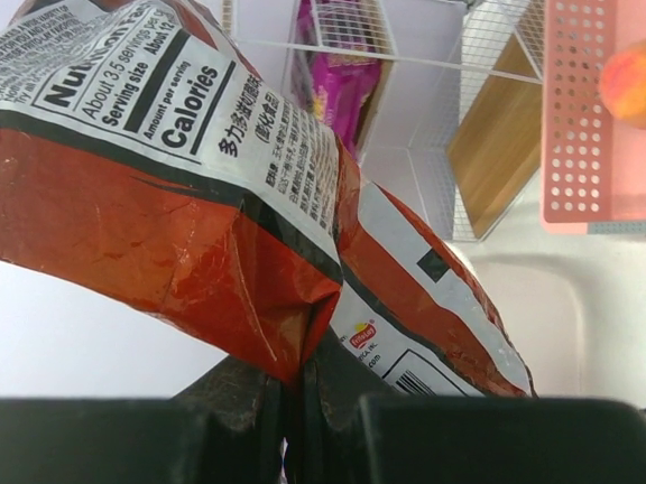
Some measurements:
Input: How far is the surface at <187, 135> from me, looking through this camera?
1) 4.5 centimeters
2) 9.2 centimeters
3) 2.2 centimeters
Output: 2
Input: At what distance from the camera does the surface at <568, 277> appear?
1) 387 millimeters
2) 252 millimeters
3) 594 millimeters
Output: 3
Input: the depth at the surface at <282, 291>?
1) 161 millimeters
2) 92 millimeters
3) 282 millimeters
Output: 2
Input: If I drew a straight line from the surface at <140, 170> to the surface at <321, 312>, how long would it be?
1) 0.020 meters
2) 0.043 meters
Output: 2
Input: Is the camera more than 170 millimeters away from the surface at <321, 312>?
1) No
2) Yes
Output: 1
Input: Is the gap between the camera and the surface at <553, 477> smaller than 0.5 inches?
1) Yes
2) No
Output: 2
